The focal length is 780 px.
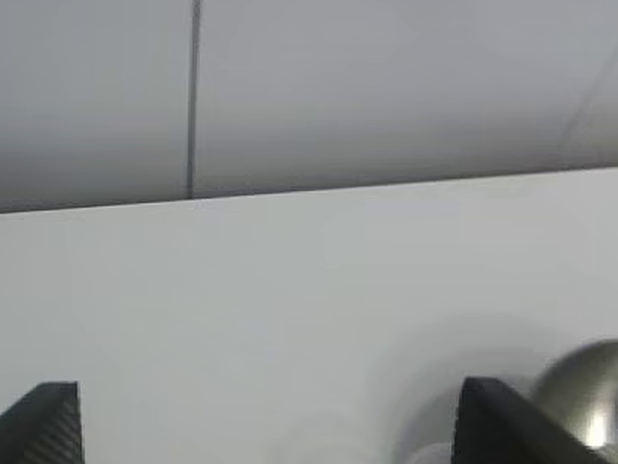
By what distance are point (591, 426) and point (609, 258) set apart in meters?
0.224

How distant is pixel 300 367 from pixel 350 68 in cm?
26.0

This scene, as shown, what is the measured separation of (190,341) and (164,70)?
22.0 cm

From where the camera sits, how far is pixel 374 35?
2.152 feet

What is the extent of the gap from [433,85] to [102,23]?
0.307 metres

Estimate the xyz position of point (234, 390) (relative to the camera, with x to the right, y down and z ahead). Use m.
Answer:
(-0.058, 0.123, 0.602)

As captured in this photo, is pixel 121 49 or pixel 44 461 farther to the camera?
pixel 121 49

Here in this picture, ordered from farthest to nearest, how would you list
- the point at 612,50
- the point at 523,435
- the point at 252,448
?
the point at 612,50, the point at 252,448, the point at 523,435

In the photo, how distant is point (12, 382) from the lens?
584 millimetres

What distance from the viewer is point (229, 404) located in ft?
1.953

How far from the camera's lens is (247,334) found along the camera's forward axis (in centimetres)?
63.3

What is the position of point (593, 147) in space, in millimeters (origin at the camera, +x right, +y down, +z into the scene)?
(313, -93, 886)

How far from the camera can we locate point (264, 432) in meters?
0.586

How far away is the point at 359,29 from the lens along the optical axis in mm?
645

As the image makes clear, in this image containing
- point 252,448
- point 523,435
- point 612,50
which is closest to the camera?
point 523,435

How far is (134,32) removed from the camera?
1.944 ft

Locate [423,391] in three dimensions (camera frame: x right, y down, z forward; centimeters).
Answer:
(9.1, 12.8, 62.6)

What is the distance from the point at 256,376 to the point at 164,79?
253mm

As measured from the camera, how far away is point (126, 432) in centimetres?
57.0

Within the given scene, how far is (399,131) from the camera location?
77.5 centimetres

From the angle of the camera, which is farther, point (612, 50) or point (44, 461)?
point (612, 50)

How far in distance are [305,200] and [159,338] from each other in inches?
7.63
